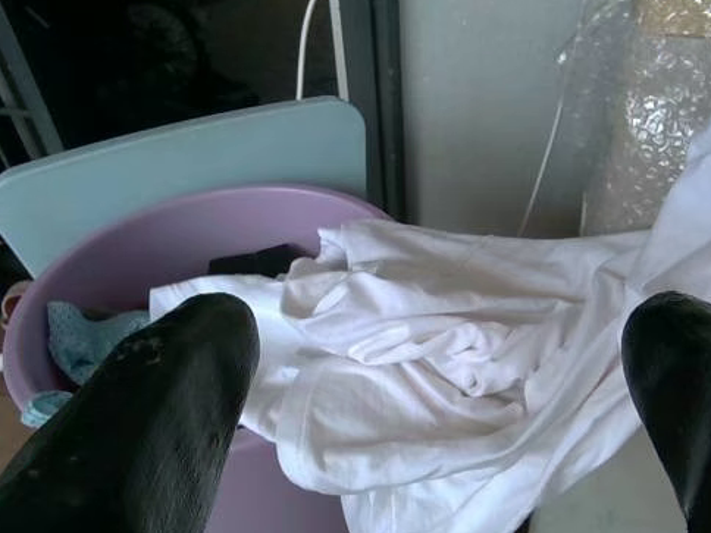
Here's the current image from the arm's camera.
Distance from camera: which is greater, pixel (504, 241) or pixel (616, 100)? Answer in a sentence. The more distant is pixel (504, 241).
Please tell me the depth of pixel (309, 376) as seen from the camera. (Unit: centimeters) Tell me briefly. About 38.0 centimetres.
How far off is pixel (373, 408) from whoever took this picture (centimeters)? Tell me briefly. 36.0 centimetres from the camera.
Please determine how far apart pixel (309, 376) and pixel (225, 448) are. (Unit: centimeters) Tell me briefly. approx 29.0 centimetres
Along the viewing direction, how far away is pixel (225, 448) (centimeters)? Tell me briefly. Somewhere near 9.3 centimetres.
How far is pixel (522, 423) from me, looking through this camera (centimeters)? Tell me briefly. Somewhere near 32.6 centimetres.
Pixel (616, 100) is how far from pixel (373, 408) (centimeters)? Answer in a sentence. My estimate is 25.9 centimetres.
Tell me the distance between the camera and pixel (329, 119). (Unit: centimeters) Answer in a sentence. I'd estimate 64.3 centimetres.
